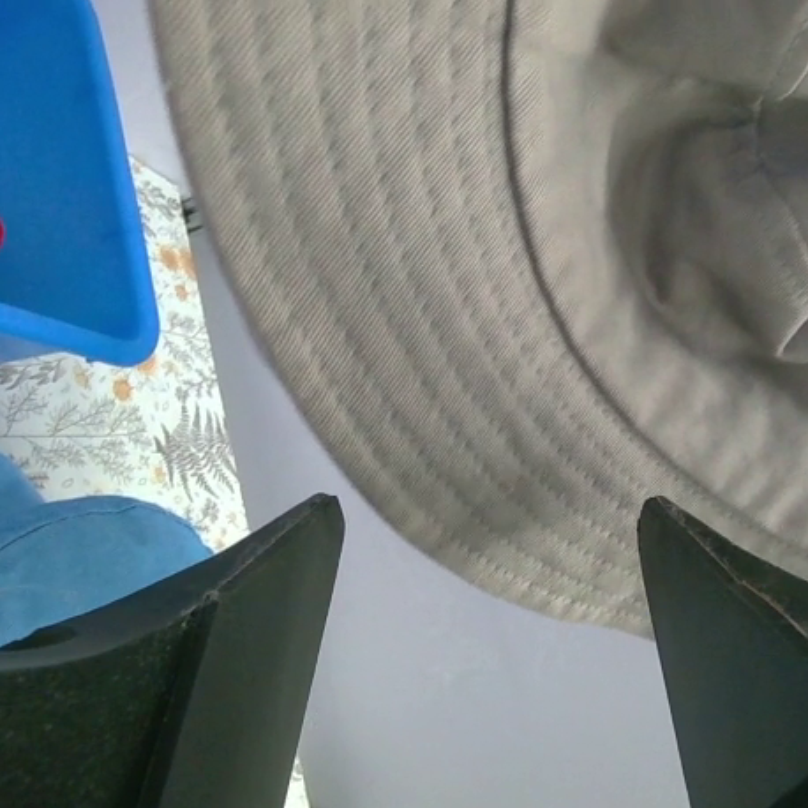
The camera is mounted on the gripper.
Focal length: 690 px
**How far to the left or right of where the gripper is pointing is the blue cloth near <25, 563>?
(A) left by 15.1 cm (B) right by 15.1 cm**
(A)

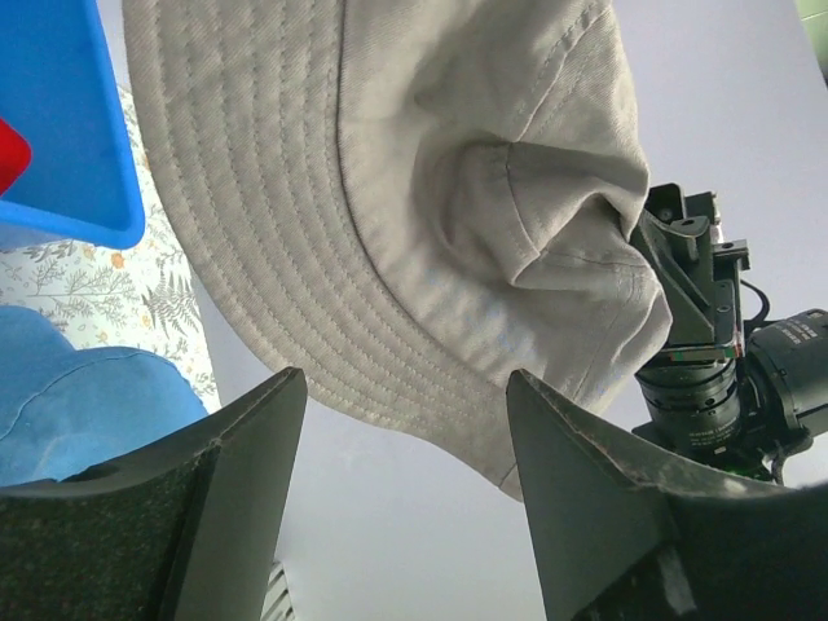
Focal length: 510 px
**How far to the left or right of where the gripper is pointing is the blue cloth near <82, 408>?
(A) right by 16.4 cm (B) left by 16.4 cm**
(B)

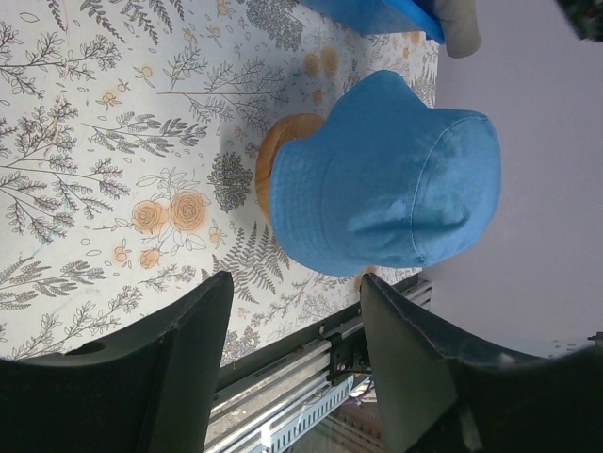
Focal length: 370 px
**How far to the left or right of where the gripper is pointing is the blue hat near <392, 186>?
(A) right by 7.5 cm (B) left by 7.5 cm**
(A)

